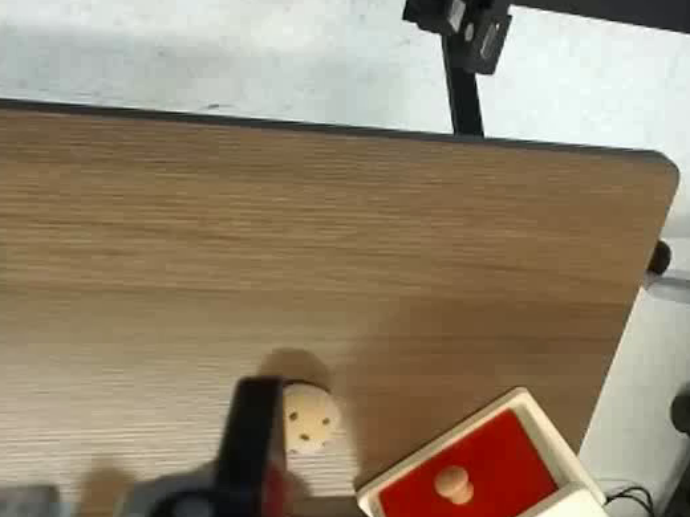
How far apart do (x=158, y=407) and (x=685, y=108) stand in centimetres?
94.1

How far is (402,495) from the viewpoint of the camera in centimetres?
66.7

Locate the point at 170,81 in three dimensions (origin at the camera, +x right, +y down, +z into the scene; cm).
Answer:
(-20.9, -21.3, 119.5)

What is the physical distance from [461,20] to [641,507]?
1.436 meters

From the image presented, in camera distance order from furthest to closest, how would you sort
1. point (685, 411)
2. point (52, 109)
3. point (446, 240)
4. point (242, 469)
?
point (685, 411), point (446, 240), point (52, 109), point (242, 469)

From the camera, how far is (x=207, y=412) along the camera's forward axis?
24.98 inches

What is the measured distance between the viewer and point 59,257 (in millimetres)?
564

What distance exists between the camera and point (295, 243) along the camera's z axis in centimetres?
58.2

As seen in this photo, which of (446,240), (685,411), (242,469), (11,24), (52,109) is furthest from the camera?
(685,411)

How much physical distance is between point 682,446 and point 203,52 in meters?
1.070

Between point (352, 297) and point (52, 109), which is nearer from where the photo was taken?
point (52, 109)

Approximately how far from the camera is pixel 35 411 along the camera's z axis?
0.613 metres

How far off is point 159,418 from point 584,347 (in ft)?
0.944

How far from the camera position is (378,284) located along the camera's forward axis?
1.979 feet

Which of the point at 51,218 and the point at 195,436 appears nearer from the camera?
the point at 51,218

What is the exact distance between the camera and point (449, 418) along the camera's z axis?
2.194 feet

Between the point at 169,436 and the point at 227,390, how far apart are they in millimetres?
52

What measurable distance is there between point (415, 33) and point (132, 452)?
0.737 meters

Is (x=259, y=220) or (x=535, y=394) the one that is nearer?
(x=259, y=220)

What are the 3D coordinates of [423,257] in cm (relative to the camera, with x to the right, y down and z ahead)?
(4.9, 0.0, 59.8)

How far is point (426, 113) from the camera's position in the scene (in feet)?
4.169

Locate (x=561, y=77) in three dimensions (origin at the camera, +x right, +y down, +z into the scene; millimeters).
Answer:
(278, -232, 1248)

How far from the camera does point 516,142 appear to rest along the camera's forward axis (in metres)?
0.576
